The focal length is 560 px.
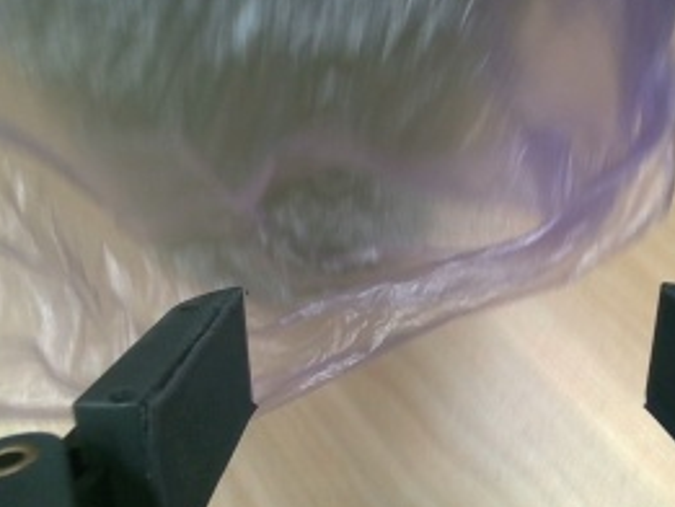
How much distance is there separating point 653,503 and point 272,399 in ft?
0.516

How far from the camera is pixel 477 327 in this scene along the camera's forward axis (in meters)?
0.246

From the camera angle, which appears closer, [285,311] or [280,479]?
[280,479]

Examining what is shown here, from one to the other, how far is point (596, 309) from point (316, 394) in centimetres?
13.6

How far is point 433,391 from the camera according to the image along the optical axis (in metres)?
0.229

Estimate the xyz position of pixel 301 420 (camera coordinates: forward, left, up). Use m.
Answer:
(0.222, 0.014, -0.066)

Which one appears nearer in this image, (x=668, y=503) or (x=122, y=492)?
(x=122, y=492)

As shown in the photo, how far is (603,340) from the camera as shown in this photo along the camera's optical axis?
0.244 meters

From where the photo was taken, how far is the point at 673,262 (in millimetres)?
268

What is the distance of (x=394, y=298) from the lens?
251 mm

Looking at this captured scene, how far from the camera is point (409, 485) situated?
0.209m

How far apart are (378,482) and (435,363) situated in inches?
2.15

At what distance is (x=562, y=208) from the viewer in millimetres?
282

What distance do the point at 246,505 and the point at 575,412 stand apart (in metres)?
0.137

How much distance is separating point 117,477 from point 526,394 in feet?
0.649

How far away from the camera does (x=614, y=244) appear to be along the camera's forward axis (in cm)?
27.3

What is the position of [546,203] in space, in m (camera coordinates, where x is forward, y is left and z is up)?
(0.283, -0.109, 0.026)

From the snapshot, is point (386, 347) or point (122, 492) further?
point (386, 347)

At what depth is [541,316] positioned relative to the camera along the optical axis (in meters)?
0.250

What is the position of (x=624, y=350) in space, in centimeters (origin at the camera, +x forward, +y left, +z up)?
(24.2, -13.1, -4.4)

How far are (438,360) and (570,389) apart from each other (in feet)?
0.192
